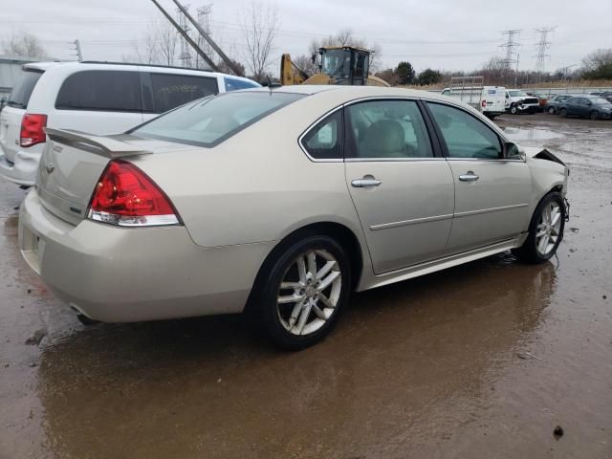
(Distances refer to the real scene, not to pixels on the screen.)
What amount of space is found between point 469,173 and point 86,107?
4469mm

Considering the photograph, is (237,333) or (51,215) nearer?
(51,215)

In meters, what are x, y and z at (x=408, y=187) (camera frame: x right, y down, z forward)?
(0.69, -0.28, 3.38)

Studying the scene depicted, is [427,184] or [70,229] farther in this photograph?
[427,184]

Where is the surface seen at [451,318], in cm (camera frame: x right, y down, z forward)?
(105, 64, 364)

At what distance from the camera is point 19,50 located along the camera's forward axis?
6688 cm

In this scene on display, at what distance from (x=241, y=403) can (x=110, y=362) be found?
0.87 meters

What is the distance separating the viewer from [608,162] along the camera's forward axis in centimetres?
1278

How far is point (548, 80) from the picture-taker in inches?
3007

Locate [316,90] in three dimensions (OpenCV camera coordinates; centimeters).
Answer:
(7, -93, 338)

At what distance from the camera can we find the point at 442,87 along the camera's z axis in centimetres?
5106

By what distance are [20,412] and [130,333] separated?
2.89 ft

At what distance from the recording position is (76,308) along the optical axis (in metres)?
2.53

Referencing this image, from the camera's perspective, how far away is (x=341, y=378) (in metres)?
2.83

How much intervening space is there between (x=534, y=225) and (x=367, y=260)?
214 centimetres

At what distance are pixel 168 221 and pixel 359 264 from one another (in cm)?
136

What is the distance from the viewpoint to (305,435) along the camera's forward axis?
2.35 meters

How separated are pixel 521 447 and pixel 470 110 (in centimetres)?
273

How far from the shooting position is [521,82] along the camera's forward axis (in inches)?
3039

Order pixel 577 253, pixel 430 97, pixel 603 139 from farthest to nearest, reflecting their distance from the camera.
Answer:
pixel 603 139
pixel 577 253
pixel 430 97

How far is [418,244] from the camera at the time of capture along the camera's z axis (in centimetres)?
356

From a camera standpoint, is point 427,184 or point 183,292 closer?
point 183,292

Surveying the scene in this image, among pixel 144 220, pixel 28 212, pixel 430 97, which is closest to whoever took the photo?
pixel 144 220
